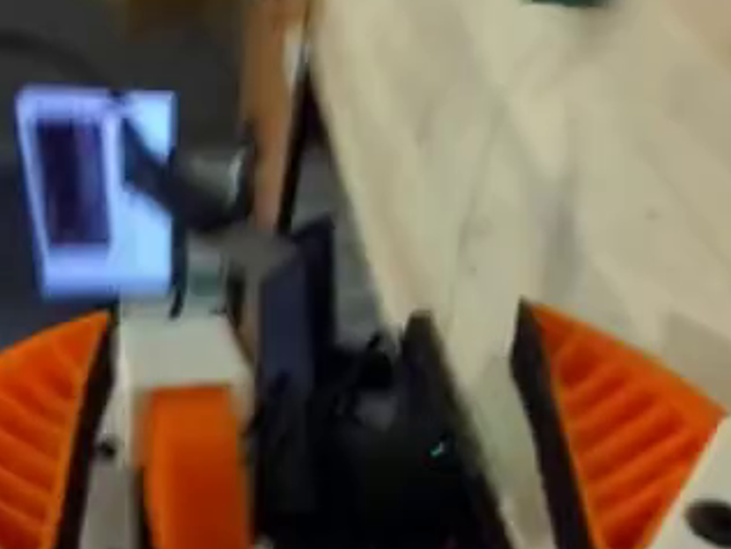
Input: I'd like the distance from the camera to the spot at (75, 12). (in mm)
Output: 2239
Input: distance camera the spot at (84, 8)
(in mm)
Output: 2233
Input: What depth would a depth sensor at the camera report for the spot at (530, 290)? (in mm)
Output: 397
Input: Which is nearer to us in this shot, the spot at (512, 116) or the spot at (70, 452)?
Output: spot at (70, 452)
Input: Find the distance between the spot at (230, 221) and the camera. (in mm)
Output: 873
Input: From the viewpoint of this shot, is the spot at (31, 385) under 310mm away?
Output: yes
